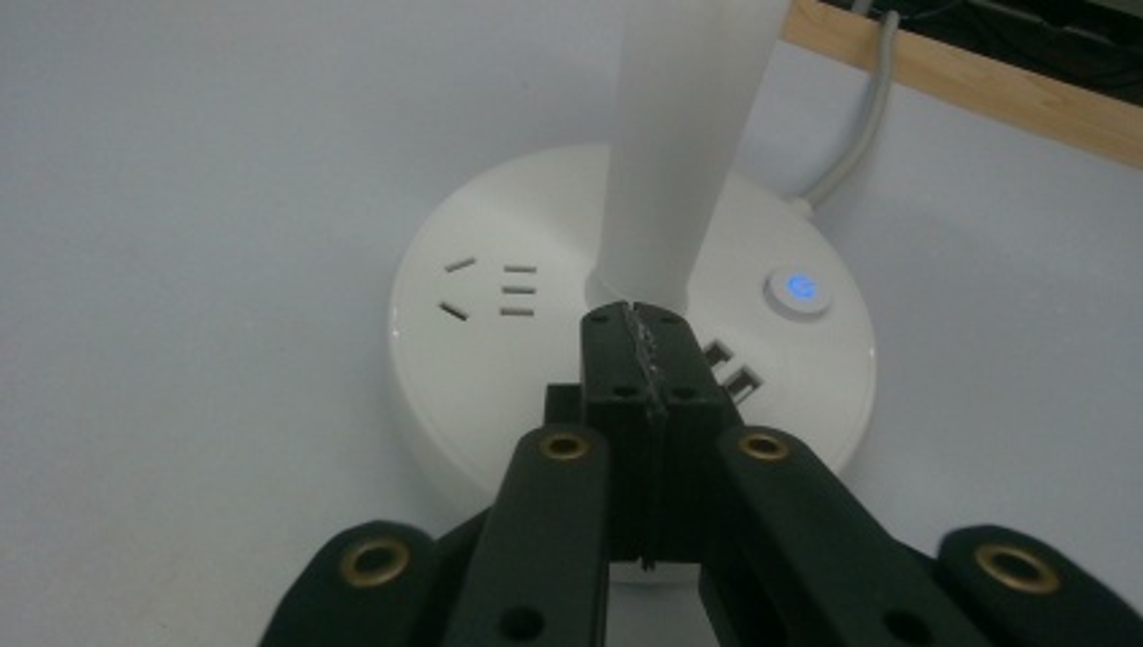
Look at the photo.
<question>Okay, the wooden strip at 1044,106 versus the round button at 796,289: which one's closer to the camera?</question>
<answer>the round button</answer>
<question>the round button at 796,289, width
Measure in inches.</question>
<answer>roughly 0.6 in</answer>
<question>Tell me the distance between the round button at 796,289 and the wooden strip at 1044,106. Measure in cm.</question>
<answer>roughly 26.5 cm</answer>
